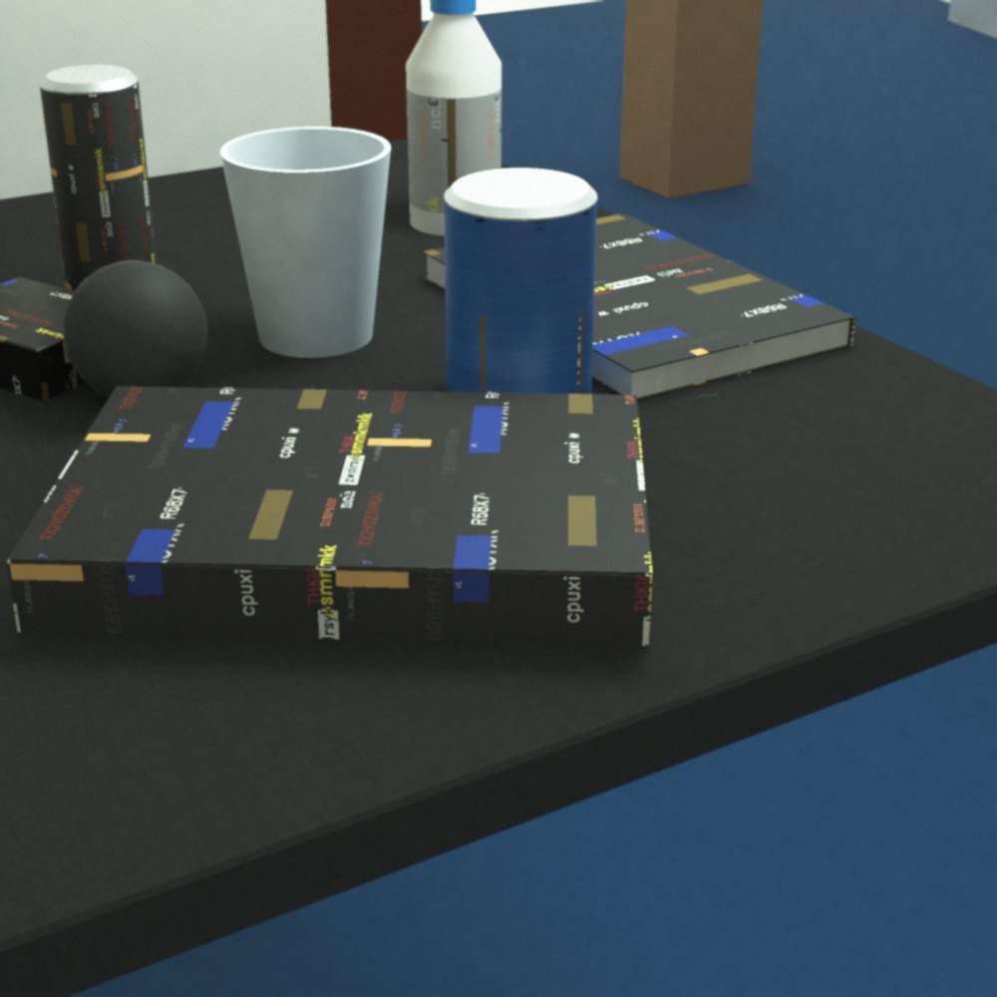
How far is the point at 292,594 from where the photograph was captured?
0.615m

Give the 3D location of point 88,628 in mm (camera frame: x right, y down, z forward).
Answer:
(-159, 50, 626)

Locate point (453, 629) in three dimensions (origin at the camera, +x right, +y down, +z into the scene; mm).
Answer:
(-17, 50, 619)

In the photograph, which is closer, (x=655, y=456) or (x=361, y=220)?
(x=655, y=456)

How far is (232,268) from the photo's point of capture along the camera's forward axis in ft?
3.302

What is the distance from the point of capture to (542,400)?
0.748 metres

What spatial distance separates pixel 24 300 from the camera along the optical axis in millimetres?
873

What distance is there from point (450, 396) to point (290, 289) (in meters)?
0.149

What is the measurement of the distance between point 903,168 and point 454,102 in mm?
3381

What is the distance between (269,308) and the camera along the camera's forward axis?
2.847ft

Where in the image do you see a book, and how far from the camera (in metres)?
(688, 314), 0.887 metres

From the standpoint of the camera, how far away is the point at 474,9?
102.1cm

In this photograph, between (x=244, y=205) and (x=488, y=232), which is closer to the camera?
(x=488, y=232)

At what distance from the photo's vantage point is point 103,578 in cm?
61.5

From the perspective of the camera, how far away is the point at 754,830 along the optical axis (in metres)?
1.800

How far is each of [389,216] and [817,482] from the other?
459 millimetres

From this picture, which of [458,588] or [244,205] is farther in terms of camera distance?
[244,205]

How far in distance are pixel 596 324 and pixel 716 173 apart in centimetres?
321.9
